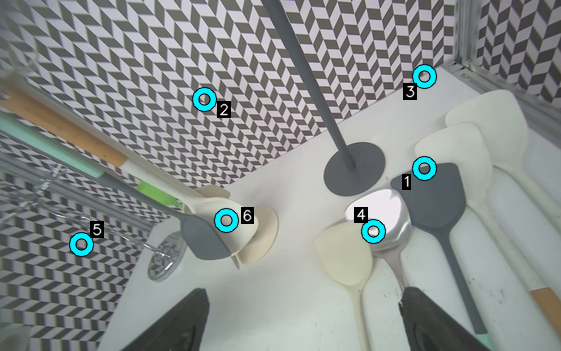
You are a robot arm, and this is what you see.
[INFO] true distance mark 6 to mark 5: 62.0 cm.
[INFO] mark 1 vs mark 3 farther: Mark 3.
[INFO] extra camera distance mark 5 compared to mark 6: 25.1 cm.
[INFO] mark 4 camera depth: 31.2 cm.
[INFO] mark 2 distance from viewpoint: 49.6 cm.
